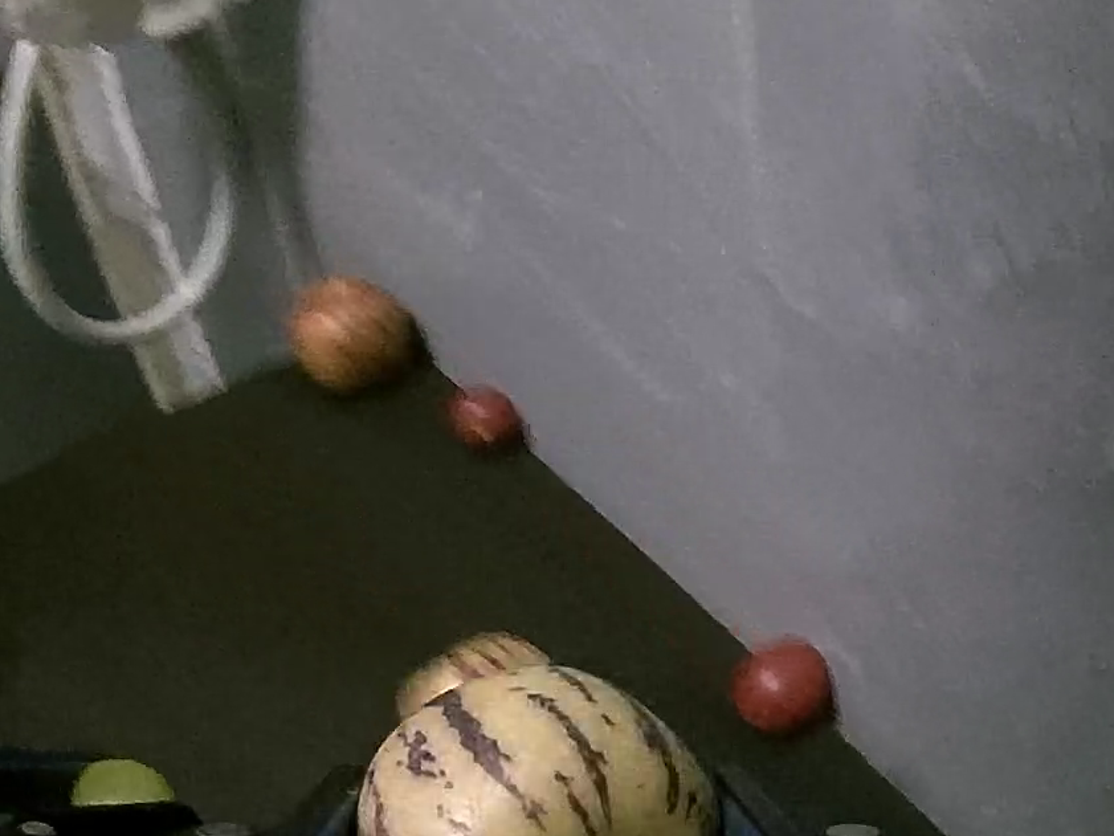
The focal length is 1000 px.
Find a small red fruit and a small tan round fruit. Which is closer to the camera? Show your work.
Small red fruit: pixel (780, 682), depth: about 30.9 cm
Small tan round fruit: pixel (354, 335), depth: about 50.9 cm
Compare the depths: 30.9 < 50.9
Closer to the camera: small red fruit
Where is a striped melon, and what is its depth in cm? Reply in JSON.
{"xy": [538, 832], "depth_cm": 11.4}
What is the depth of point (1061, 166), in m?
0.157
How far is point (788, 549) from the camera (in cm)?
30.8
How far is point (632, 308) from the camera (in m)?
0.330
